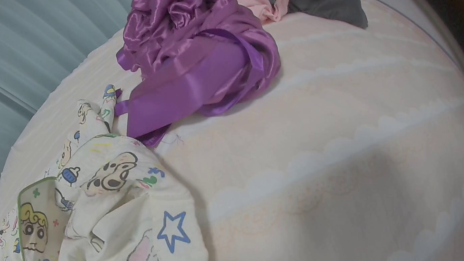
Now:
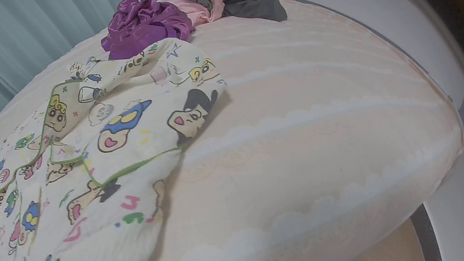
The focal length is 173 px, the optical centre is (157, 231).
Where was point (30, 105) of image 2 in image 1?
[42, 147]
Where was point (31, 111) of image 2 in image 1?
[42, 163]
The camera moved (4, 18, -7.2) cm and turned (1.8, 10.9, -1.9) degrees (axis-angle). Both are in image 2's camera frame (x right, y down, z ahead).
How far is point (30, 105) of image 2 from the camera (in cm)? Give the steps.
Same point in image 1: (42, 147)
Lens distortion: too large to triangulate
Depth ≈ 39.8 cm
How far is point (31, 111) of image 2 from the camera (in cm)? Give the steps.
Same point in image 1: (42, 163)
Lens distortion: too large to triangulate
Depth ≈ 35.2 cm
